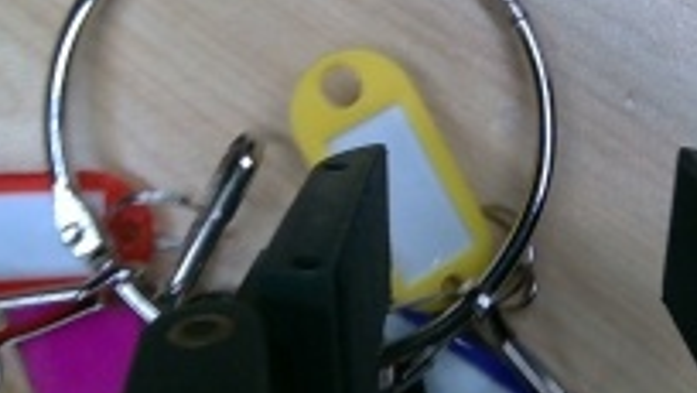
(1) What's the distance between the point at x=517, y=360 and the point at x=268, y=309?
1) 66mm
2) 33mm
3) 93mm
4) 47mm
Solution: 1) 66mm
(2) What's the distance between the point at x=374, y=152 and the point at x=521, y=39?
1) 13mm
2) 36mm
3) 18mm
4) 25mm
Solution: 2) 36mm
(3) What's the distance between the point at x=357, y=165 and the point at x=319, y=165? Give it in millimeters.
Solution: 6mm
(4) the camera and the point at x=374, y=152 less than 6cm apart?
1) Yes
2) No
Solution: 2) No
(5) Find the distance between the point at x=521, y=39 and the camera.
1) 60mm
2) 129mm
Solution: 2) 129mm
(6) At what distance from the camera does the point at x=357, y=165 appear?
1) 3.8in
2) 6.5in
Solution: 1) 3.8in
